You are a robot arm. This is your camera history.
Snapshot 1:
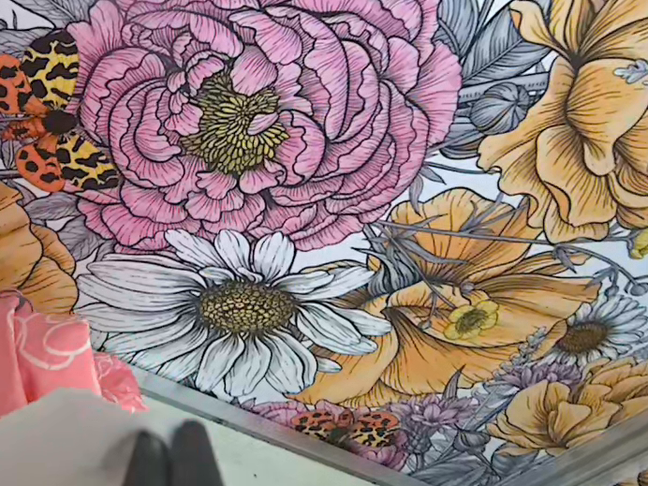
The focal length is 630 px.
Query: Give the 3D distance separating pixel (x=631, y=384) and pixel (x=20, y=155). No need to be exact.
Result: 786 millimetres
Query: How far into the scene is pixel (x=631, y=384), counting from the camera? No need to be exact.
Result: 935 millimetres
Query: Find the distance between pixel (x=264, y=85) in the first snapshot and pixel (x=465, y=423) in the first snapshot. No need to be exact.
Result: 580 millimetres
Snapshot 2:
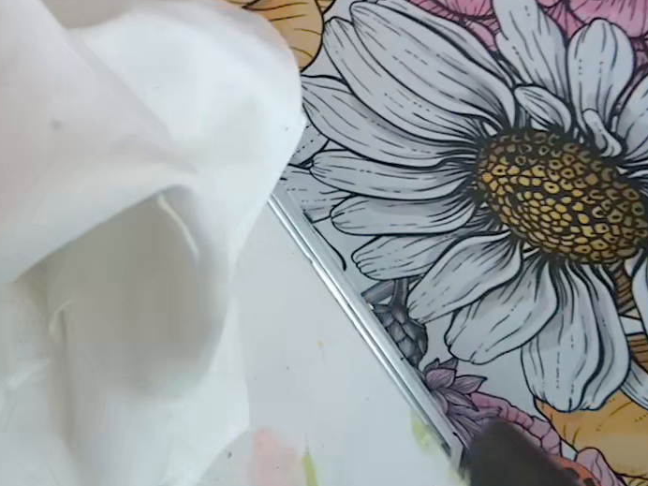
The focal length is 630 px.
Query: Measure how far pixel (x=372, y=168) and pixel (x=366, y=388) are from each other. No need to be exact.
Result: 144 millimetres
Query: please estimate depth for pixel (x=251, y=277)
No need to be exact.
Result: 395 millimetres
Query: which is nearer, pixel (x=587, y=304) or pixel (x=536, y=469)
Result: Pixel (x=536, y=469)
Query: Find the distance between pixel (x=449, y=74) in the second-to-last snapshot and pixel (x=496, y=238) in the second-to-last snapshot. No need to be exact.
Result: 204 millimetres
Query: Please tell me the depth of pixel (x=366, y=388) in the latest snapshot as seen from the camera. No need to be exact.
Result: 450 millimetres
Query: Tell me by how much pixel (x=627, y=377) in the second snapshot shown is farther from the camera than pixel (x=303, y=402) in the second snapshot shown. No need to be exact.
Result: 114 millimetres
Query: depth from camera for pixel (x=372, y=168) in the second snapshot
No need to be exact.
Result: 490 millimetres
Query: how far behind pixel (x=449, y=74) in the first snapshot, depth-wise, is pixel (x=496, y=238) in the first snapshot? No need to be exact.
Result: 151 millimetres
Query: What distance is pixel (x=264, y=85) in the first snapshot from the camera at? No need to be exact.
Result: 512 millimetres
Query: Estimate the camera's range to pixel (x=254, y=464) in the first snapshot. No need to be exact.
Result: 768 millimetres
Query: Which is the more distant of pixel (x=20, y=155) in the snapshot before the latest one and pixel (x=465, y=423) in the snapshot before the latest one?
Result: Pixel (x=465, y=423) in the snapshot before the latest one
